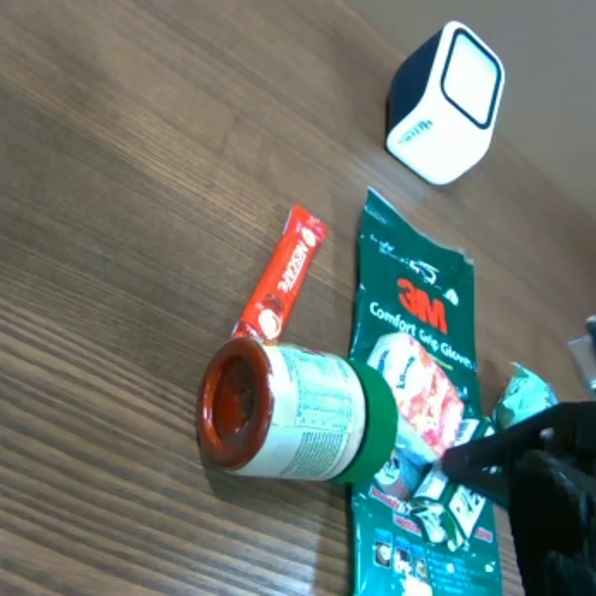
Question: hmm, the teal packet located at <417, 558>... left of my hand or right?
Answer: Right.

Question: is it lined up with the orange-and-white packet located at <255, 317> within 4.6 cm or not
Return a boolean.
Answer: False

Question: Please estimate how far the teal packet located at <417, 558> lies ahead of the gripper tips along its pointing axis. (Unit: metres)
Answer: 0.158 m.

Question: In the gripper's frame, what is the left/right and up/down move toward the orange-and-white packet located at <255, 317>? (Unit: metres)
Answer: 0.018 m to the right and 0.091 m down.

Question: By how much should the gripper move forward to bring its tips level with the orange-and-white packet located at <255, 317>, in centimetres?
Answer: 22.2 cm.

